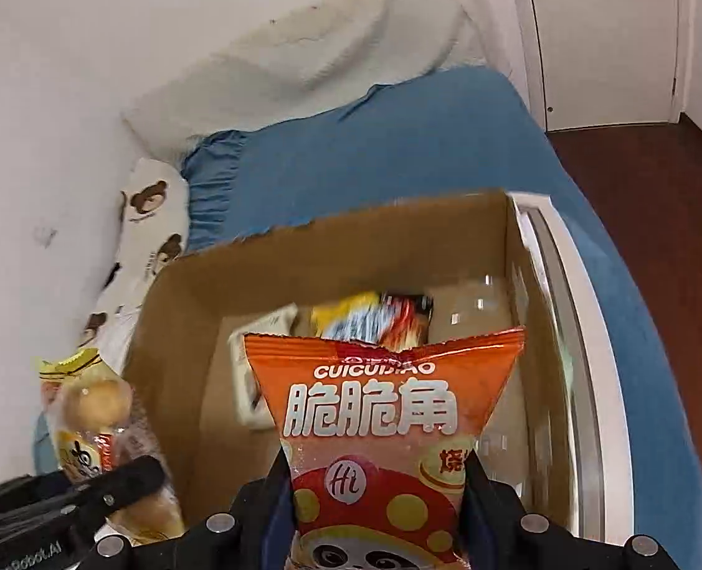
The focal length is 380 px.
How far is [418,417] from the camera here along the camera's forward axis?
0.283 ft

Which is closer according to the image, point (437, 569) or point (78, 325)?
point (437, 569)

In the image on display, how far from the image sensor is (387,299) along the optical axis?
31.9 cm

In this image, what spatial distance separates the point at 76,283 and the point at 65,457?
1.079 meters

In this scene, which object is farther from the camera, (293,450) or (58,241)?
(58,241)

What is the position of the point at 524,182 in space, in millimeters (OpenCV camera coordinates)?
(387, -249, 808)

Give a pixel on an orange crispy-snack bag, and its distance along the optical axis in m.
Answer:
(379, 414), 0.088 m

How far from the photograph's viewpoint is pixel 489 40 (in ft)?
3.638

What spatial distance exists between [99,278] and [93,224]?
18.6 centimetres

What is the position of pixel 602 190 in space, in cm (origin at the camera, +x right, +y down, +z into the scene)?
(93.9, -40.4, 123.5)

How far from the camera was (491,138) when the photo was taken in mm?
923

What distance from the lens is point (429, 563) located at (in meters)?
0.078

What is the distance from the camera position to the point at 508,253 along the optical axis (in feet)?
0.955

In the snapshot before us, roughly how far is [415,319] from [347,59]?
3.835 ft

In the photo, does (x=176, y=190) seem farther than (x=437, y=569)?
Yes

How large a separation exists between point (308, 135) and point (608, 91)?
1295 millimetres

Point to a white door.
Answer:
[597, 22]

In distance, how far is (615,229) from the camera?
3.694 feet

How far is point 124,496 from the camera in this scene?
0.117 meters
